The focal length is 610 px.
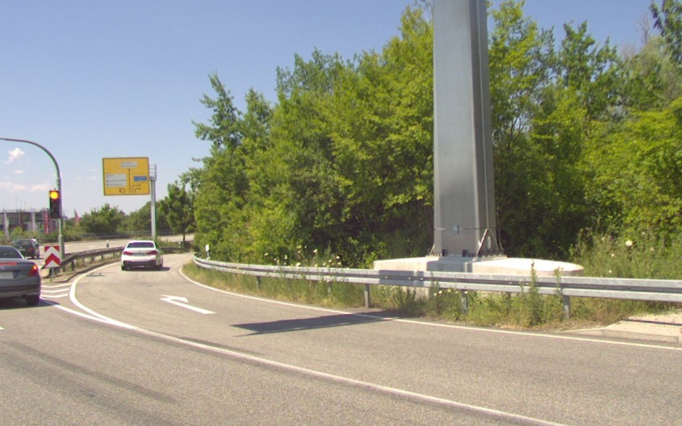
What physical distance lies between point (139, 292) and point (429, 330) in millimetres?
10922

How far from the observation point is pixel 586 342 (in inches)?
338

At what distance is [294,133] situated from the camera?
63.7ft

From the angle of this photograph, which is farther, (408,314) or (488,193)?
(488,193)

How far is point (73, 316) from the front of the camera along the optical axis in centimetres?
1211

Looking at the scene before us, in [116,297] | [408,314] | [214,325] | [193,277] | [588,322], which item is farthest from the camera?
[193,277]

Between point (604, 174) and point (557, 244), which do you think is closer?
point (604, 174)

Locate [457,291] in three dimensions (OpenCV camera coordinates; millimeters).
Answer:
(2148, 1421, 11164)

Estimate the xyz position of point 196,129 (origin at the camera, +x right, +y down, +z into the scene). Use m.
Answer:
(-7.68, -4.27, 32.07)

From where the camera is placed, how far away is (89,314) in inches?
492

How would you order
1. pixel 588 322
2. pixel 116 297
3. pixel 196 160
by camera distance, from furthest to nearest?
pixel 196 160 > pixel 116 297 > pixel 588 322

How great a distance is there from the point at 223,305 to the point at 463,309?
5.76 m

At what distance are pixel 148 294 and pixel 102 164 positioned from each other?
43.4 m

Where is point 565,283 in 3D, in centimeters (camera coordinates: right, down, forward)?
(367, 112, 997)

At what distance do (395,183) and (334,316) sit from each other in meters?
8.23

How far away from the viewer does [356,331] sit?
10.0 metres

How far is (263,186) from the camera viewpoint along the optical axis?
2848cm

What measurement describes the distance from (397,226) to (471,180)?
632cm

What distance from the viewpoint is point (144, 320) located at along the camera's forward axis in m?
11.4

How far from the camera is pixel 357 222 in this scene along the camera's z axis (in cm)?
1871

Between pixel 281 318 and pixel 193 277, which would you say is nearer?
pixel 281 318

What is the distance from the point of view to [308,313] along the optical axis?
12.4 meters

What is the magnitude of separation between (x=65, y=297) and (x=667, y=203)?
15.9m
